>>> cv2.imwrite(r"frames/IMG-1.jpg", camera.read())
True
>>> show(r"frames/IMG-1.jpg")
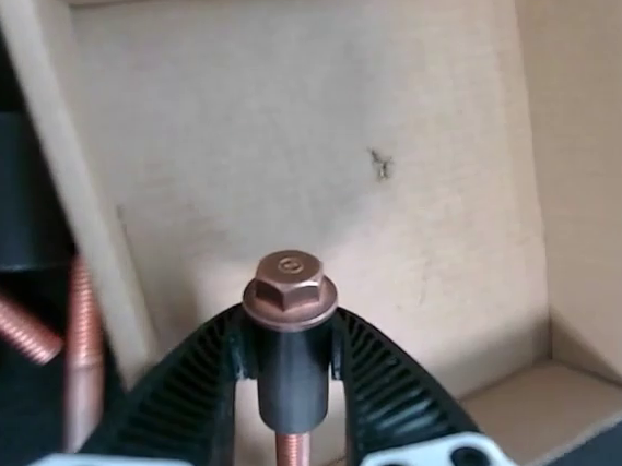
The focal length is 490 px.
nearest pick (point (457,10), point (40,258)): point (40,258)
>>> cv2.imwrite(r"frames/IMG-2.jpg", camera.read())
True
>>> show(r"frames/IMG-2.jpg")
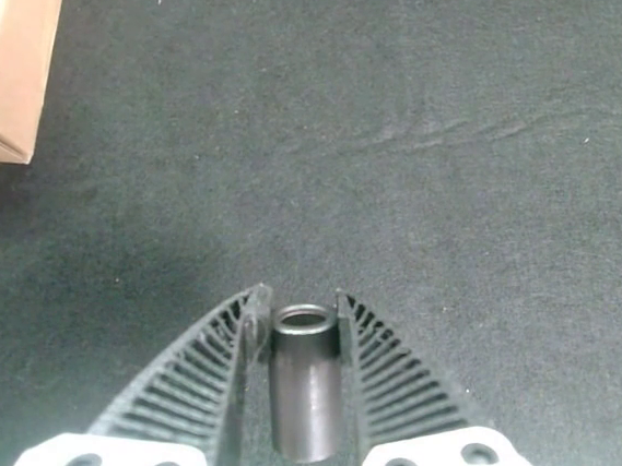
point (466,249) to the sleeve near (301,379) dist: 4.6 inches
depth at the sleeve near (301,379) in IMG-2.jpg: 5.0 inches
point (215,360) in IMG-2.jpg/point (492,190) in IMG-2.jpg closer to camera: point (215,360) in IMG-2.jpg
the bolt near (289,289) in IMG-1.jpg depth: 4.2 inches
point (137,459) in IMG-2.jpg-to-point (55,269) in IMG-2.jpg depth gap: 5.5 inches
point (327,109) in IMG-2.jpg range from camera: 9.1 inches
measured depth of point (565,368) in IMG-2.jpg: 7.9 inches
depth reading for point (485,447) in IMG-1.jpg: 3.1 inches
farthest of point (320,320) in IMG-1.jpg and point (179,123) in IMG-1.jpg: point (179,123) in IMG-1.jpg
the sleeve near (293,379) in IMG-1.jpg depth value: 4.6 inches
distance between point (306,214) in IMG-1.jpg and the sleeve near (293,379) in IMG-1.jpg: 2.4 inches
